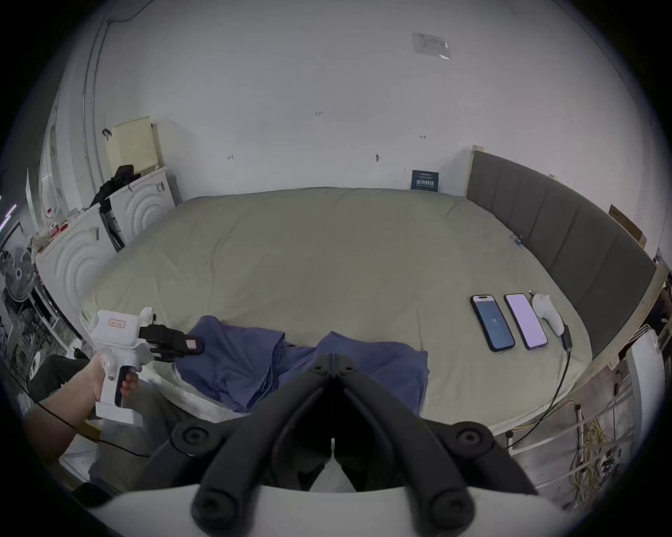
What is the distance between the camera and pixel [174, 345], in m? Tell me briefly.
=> 0.251 metres, roughly.
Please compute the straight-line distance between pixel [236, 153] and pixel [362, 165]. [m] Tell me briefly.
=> approx 0.844 metres
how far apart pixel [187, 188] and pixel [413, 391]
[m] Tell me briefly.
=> Roughly 1.874 metres in a straight line.
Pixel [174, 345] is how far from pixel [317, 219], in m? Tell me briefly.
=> It comes to 0.630 metres.
